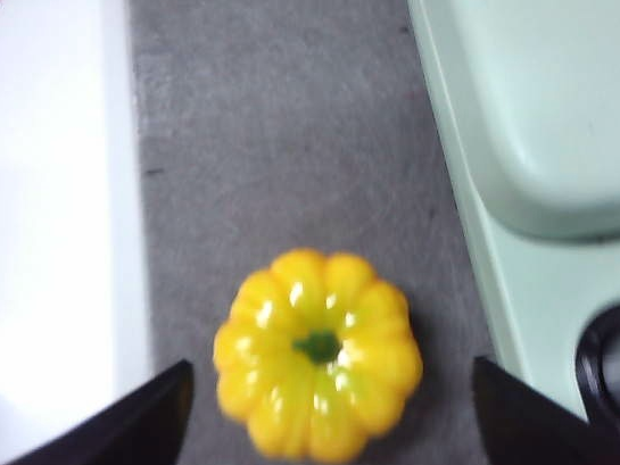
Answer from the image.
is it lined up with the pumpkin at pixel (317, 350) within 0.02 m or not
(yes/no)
No

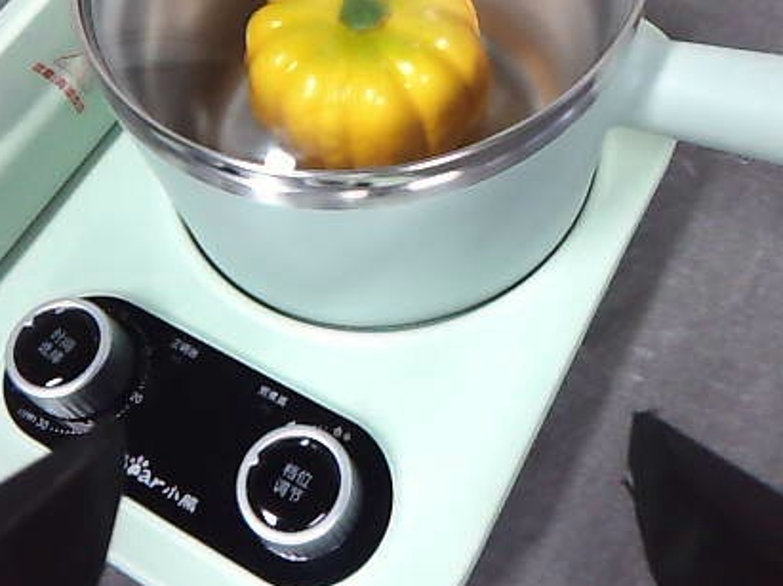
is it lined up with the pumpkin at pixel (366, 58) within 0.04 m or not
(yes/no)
Yes

